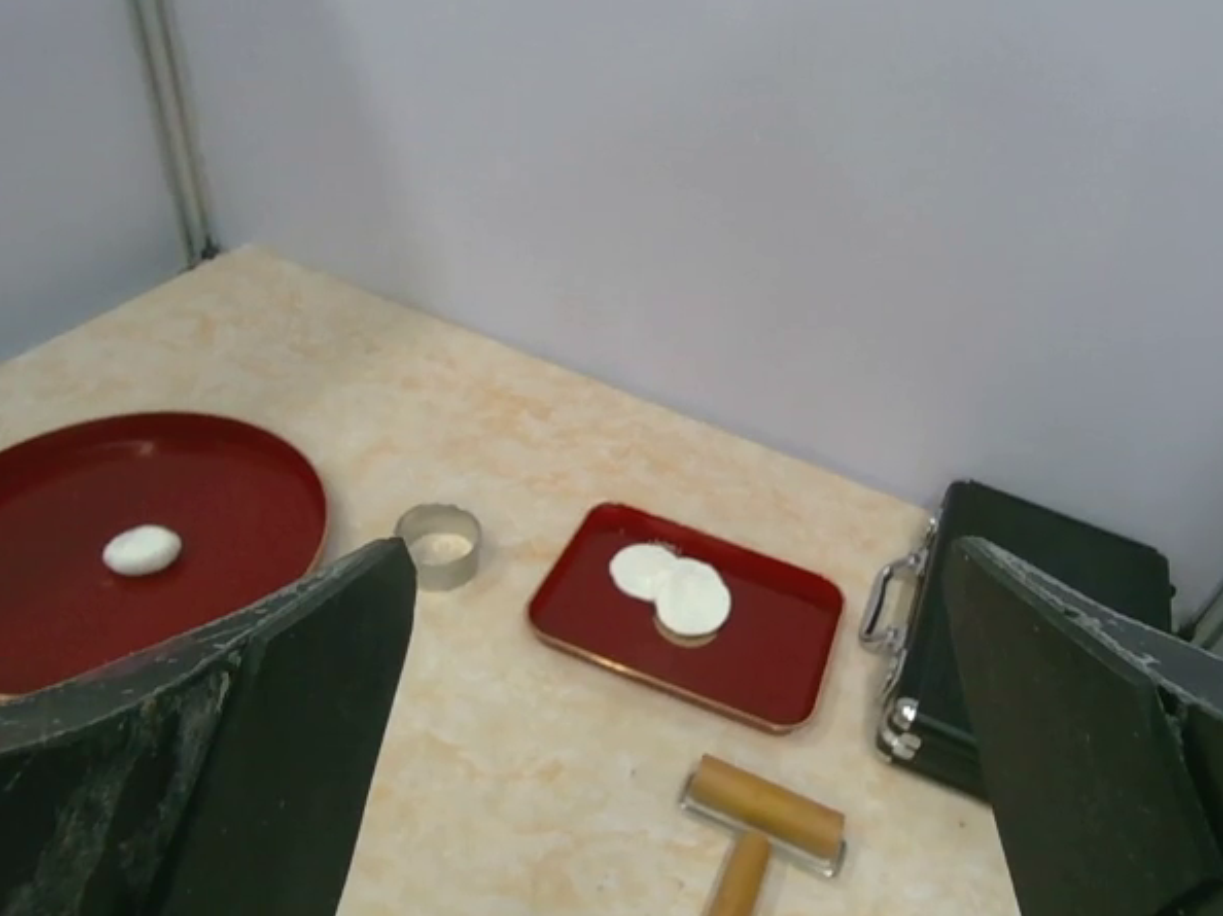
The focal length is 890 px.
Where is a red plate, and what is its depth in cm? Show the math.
Location: (748, 674)
Edges: (554, 565), (827, 665)
Span in the image = √((827 - 554)² + (665 - 565)²) = 291 px
Real span ≈ 24.3 cm
Depth = focal length × real span / span in the image = 890 × 24.3 / 291 = 74.3 cm
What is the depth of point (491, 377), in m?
0.955
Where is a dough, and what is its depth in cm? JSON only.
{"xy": [141, 550], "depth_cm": 68.0}
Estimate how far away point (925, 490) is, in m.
0.906
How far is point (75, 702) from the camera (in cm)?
8.0
